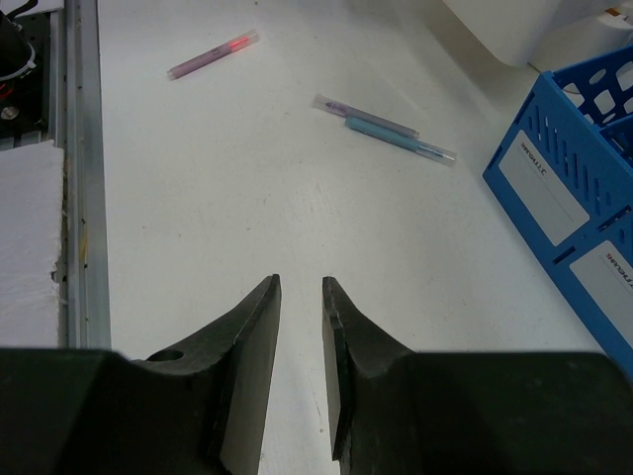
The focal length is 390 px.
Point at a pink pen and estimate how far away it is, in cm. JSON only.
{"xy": [213, 54], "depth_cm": 46.1}
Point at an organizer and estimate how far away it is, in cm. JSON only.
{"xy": [564, 187], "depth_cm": 28.3}
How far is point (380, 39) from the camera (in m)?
0.469
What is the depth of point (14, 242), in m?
0.368
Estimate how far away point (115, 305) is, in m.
0.339
